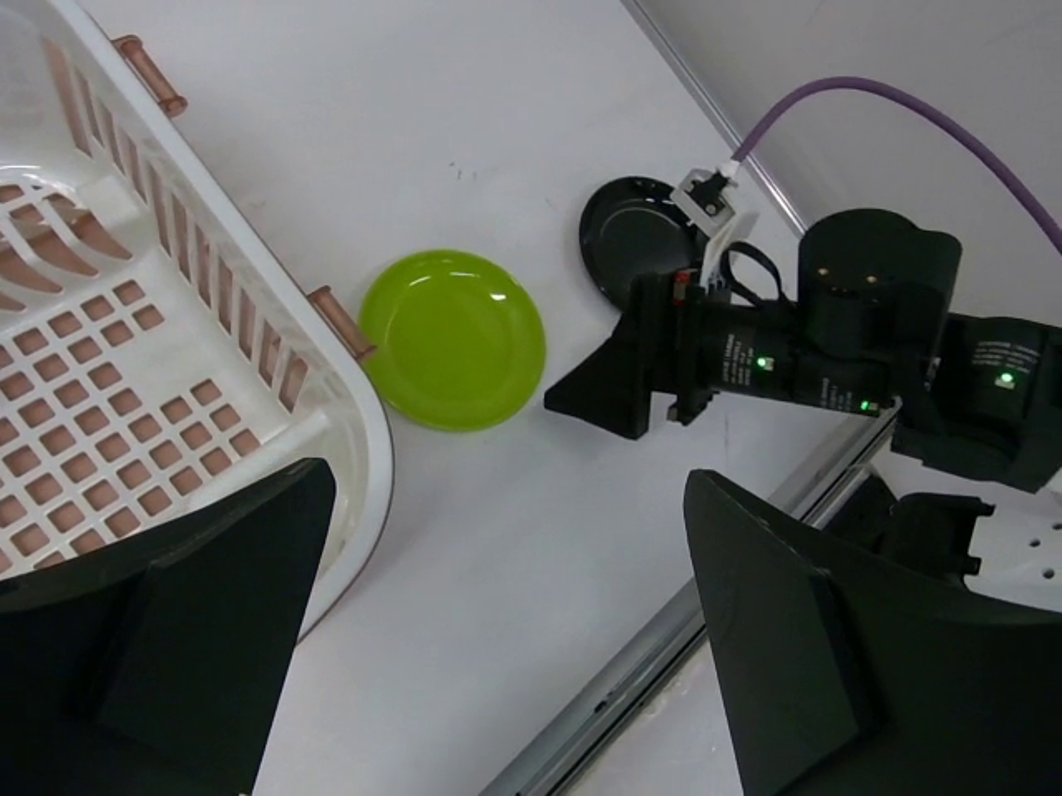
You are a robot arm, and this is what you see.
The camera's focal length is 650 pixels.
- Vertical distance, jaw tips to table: 346 millimeters
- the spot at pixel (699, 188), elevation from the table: 201 millimeters
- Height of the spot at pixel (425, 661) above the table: 0 millimeters
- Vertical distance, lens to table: 488 millimeters
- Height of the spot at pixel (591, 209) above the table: 17 millimeters
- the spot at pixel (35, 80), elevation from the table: 89 millimeters
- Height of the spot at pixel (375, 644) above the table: 0 millimeters
